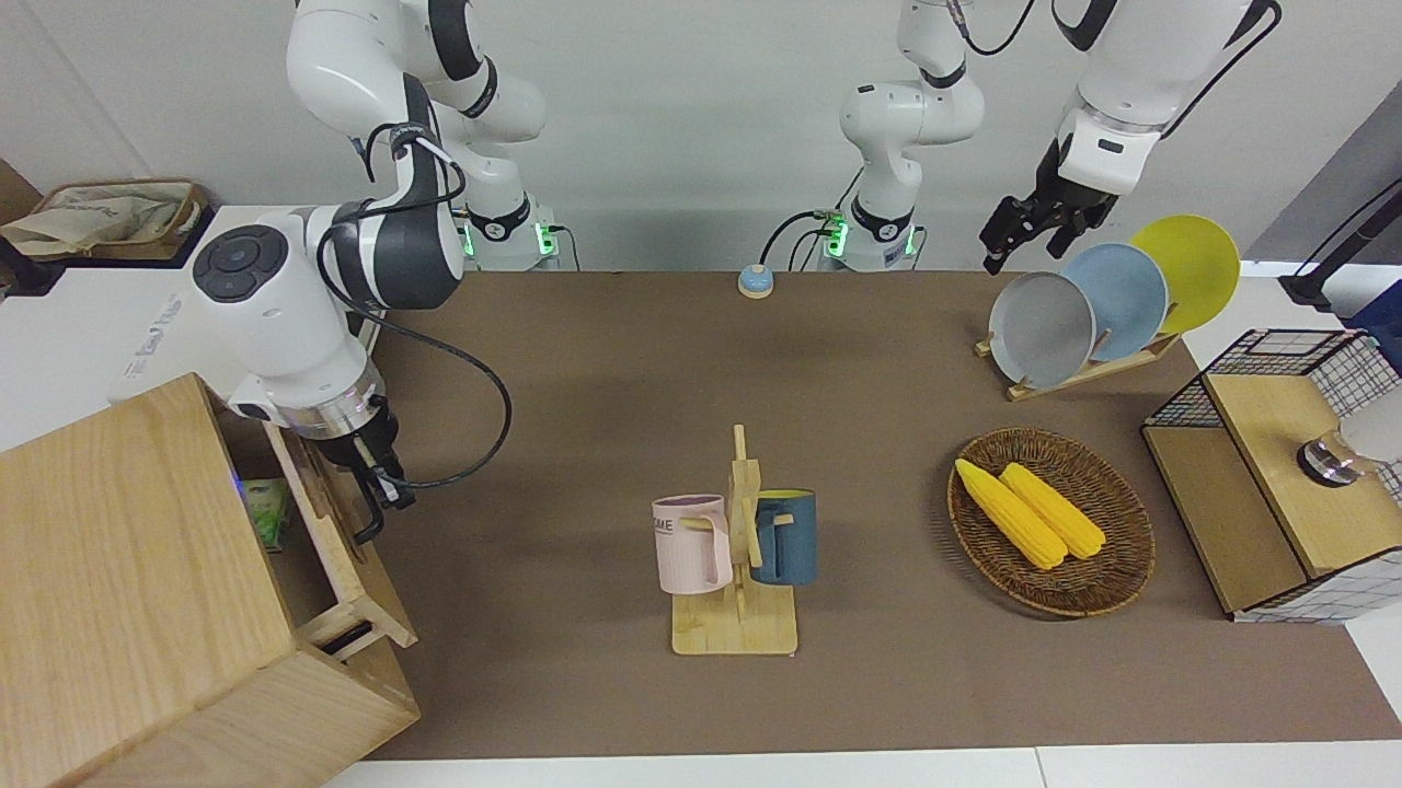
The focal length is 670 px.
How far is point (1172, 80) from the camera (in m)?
0.564
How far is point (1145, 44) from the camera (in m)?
0.551
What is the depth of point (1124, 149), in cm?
60.3
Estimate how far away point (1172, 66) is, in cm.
55.3
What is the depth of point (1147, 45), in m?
0.550
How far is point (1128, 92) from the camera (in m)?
0.583
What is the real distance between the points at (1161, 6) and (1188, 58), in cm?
4.9
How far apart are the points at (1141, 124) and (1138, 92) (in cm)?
3.0
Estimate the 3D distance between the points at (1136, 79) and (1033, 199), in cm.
15.3
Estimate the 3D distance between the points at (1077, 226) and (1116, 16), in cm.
22.8
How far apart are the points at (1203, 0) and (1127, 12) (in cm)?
5.6
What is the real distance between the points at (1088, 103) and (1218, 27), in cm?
10.3
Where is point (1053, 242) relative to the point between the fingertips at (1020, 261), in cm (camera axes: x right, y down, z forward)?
4.0, -2.2, 0.1
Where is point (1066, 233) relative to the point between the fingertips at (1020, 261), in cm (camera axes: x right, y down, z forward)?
4.4, -2.8, -2.1
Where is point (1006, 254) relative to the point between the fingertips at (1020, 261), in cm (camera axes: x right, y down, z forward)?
-3.8, 0.2, -4.7
